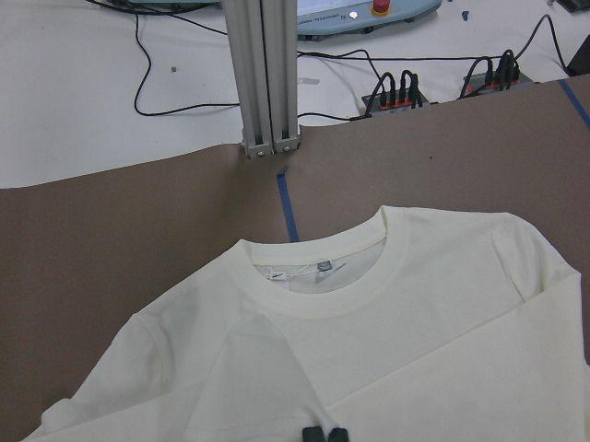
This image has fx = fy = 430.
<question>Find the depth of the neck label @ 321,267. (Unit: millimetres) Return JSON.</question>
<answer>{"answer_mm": 459}</answer>
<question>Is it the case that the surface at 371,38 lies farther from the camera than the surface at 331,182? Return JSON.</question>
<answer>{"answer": true}</answer>
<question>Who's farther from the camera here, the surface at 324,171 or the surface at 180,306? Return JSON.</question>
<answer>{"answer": "surface at 324,171"}</answer>
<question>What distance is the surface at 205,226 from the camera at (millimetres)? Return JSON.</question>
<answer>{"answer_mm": 488}</answer>
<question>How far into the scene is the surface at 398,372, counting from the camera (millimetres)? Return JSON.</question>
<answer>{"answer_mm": 409}</answer>
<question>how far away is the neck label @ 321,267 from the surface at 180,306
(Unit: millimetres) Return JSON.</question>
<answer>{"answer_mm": 153}</answer>
